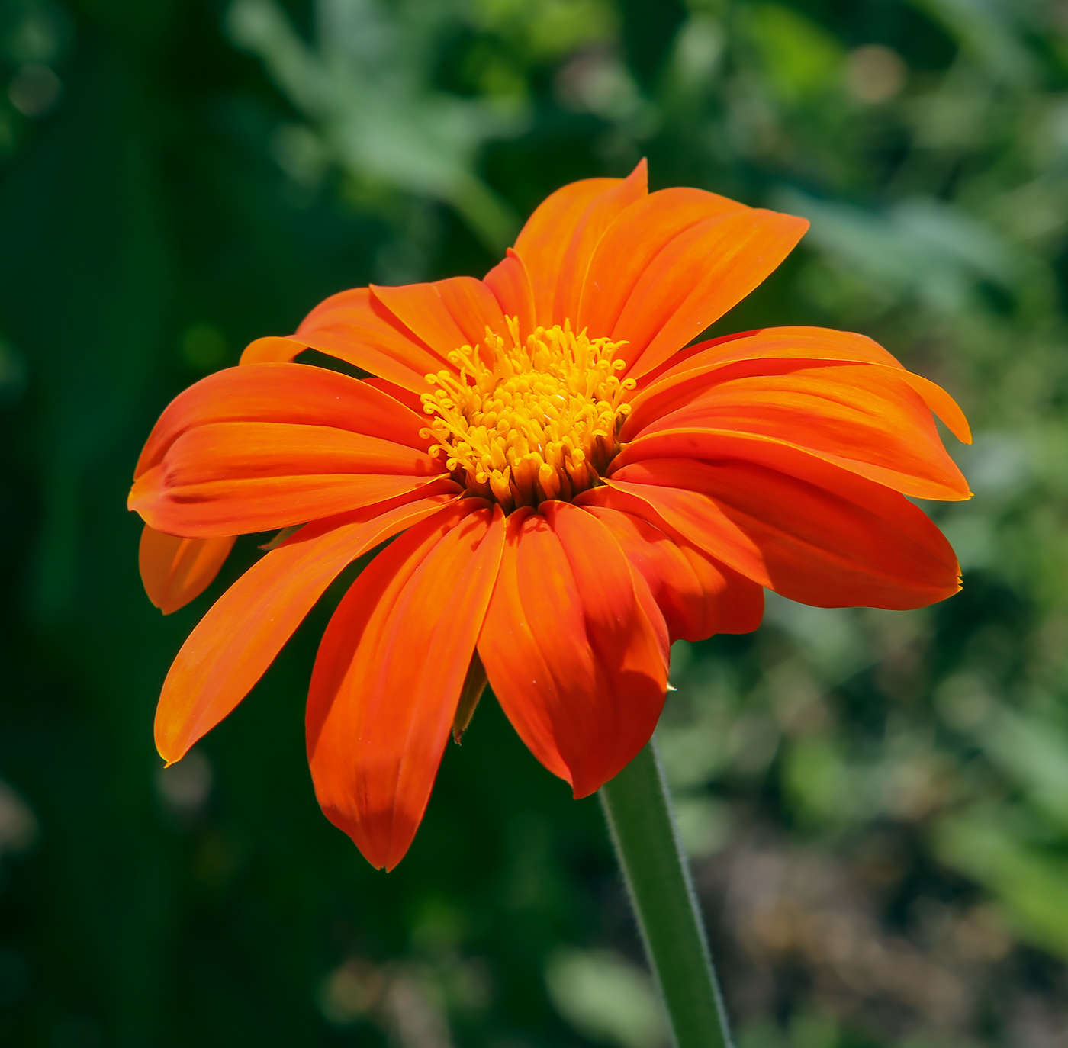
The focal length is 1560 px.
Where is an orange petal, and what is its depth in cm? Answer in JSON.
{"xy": [397, 675], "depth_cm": 12.8}
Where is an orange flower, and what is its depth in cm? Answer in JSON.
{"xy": [533, 496], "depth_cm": 14.4}
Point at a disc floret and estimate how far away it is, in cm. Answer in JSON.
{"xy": [529, 413], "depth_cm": 14.7}
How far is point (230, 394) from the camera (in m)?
0.146
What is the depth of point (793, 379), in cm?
13.8
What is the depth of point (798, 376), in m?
0.138
